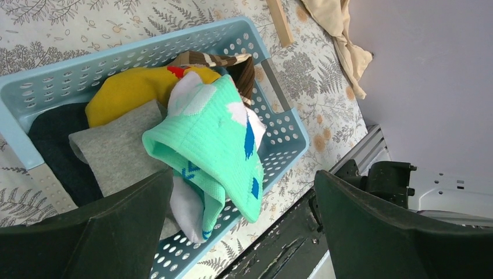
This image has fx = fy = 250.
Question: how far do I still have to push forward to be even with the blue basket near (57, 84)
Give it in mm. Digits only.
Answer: 94

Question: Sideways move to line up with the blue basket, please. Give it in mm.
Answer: 163 to the left

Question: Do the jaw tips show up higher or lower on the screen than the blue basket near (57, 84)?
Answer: Lower

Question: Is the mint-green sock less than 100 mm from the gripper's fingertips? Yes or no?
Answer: Yes

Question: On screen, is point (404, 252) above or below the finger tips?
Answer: Below

